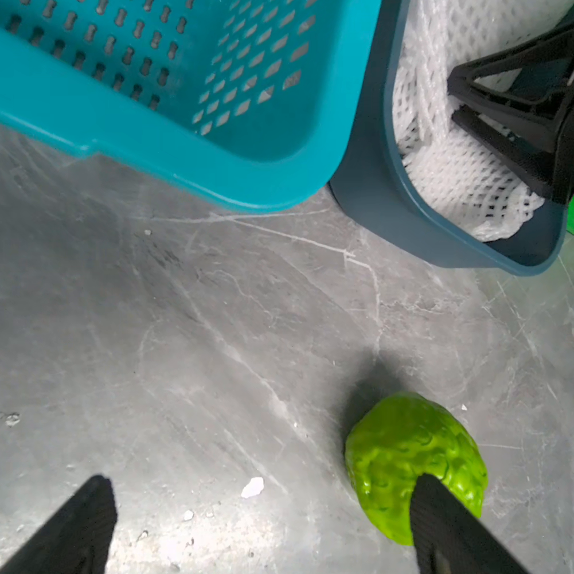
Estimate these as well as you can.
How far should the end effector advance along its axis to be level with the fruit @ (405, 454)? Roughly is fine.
7 cm
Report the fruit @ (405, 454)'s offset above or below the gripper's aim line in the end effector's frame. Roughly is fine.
Down 7 cm
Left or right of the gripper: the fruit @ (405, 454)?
Right
